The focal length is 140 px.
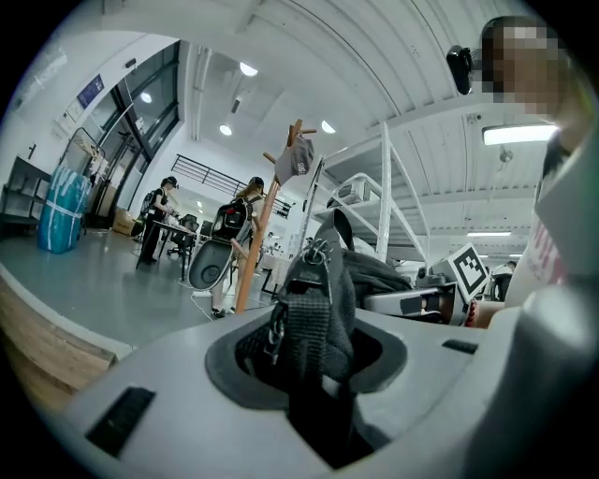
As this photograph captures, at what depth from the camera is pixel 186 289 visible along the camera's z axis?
1.475 m

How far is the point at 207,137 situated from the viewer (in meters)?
4.602

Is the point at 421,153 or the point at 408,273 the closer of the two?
the point at 408,273

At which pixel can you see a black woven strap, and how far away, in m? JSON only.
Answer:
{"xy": [307, 313], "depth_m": 0.074}

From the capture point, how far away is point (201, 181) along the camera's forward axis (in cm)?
477.7

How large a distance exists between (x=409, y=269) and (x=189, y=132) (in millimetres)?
7728

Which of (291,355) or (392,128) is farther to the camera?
(392,128)

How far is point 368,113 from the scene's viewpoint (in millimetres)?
1286

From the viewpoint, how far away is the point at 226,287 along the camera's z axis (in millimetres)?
2111

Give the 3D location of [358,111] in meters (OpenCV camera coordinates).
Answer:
(0.688, -1.484, 1.294)

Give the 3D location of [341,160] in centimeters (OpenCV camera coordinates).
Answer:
(30.2, -57.1, 97.5)

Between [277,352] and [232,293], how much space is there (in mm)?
2307

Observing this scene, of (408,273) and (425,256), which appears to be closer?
(408,273)

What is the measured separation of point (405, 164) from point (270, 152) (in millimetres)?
5385

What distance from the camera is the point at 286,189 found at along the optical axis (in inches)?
276.18

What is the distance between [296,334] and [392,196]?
59.20 inches

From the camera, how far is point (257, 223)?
42.6cm

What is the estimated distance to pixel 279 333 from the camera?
0.074 m
